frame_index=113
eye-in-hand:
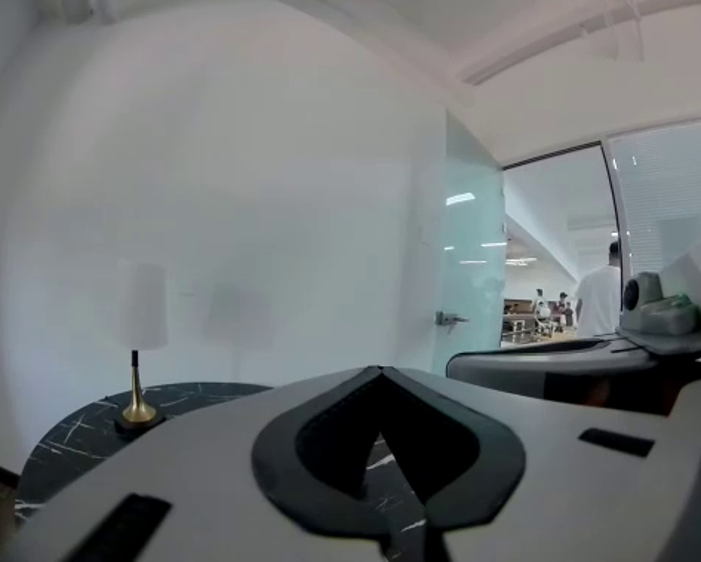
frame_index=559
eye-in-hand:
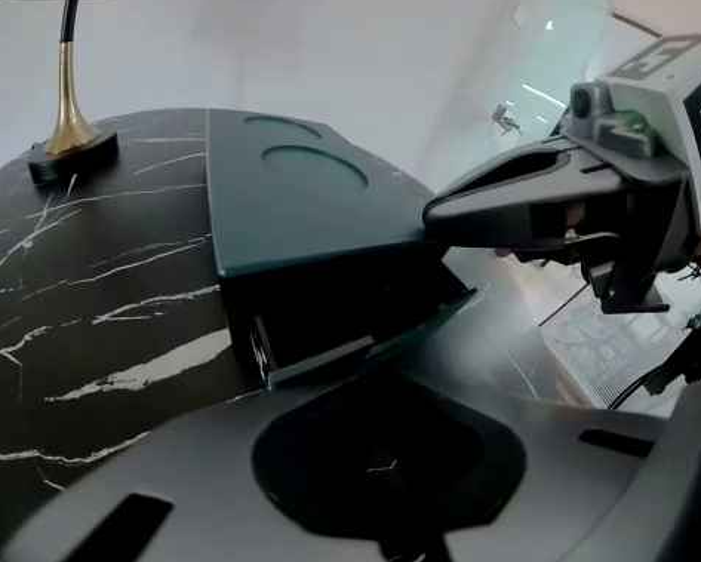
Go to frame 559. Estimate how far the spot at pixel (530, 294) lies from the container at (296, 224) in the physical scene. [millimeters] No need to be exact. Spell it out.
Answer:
two thousand two hundred ninety-three millimetres
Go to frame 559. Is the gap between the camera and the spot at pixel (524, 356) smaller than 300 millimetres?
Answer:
yep
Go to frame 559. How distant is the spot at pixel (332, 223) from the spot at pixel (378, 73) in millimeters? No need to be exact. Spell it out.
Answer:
six hundred sixty-eight millimetres
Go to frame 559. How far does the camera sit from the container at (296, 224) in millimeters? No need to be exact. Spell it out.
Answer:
one hundred millimetres
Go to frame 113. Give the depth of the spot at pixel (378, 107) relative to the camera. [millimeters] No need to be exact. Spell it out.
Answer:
one thousand eight millimetres
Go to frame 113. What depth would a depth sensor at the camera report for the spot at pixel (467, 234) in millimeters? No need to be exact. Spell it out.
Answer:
one thousand two hundred sixty-four millimetres
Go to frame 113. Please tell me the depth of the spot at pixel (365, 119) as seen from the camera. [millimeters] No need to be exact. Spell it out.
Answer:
nine hundred seventy millimetres
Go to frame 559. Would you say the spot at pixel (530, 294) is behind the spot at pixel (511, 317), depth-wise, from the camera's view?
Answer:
yep
